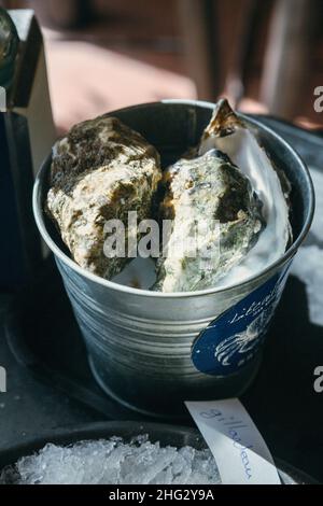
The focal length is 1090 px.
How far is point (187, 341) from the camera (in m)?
0.60
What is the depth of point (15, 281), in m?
0.73
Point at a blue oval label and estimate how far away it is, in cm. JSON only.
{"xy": [238, 331], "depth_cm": 60.4}
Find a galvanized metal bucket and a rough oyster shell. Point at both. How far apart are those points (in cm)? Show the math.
Galvanized metal bucket: pixel (178, 324), depth ≈ 58.1 cm
Rough oyster shell: pixel (99, 187), depth ≈ 60.2 cm
Offset in the image plane ≈ 8.6 cm
Depth offset = 60.2 − 58.1 = 2.1 cm
Straight-line distance = √(offset in the image plane² + depth offset²) = √(8.6² + 2.1²) = 8.9 cm
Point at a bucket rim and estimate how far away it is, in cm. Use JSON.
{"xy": [174, 295], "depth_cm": 55.4}
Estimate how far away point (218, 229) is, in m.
0.59
